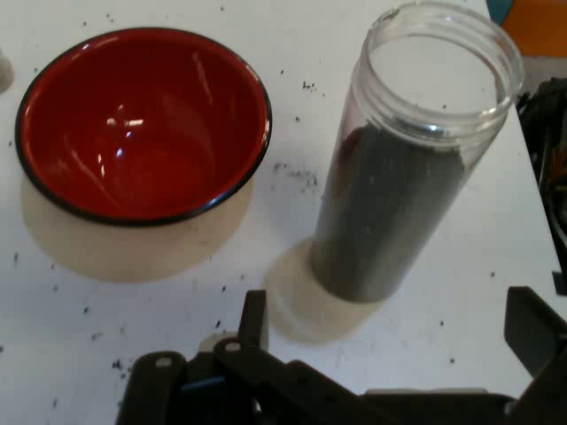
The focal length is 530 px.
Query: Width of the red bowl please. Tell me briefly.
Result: 15.2 cm wide.
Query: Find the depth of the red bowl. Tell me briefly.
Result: Somewhere near 39.3 cm.
